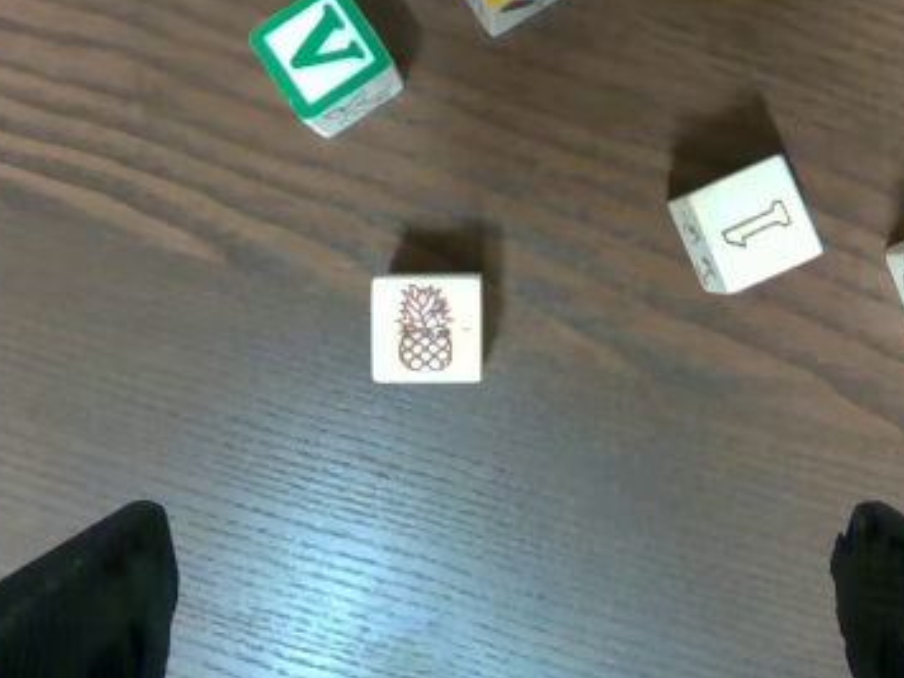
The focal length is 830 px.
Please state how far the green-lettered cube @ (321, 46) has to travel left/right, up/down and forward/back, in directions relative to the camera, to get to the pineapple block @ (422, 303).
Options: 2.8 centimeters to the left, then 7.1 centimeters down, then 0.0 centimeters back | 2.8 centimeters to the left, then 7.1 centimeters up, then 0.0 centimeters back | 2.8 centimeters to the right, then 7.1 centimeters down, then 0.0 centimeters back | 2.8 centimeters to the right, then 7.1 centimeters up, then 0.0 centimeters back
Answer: 2.8 centimeters to the right, then 7.1 centimeters down, then 0.0 centimeters back
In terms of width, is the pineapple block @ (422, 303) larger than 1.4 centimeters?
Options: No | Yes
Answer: Yes
